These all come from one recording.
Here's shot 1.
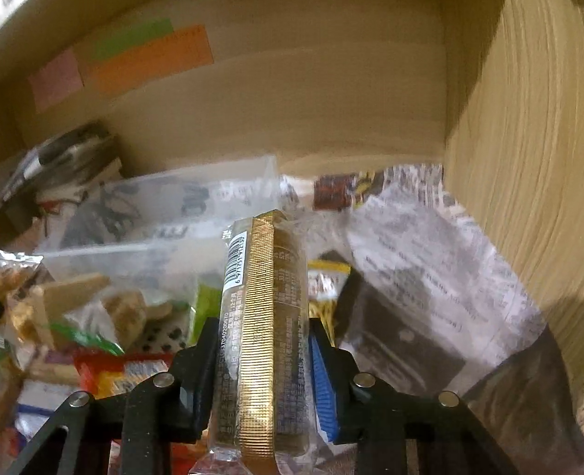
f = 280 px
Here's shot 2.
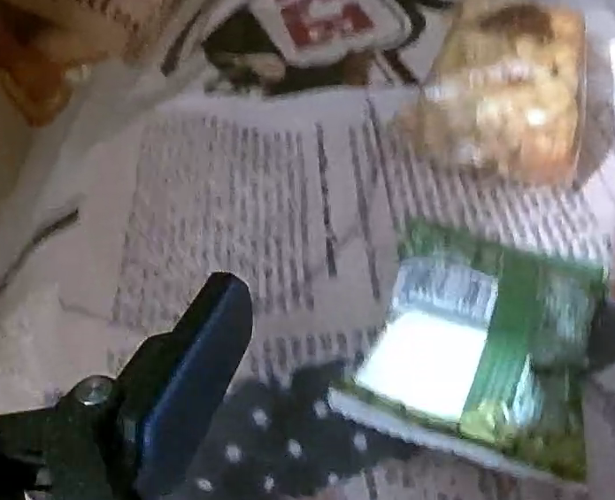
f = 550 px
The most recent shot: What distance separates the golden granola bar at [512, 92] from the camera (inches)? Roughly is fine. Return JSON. {"answer_in": 6}
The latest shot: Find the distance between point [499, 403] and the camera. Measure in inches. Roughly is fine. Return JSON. {"answer_in": 4}
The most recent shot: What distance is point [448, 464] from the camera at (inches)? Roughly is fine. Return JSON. {"answer_in": 5}
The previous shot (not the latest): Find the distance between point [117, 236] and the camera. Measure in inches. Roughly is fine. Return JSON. {"answer_in": 14}
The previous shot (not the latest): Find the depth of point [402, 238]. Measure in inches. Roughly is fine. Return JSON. {"answer_in": 11}
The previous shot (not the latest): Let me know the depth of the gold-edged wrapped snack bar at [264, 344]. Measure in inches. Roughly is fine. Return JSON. {"answer_in": 4}
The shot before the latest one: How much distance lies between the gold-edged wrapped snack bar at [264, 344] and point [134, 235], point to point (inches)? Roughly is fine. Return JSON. {"answer_in": 13}
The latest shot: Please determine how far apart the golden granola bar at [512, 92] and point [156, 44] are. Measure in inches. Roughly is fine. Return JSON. {"answer_in": 7}
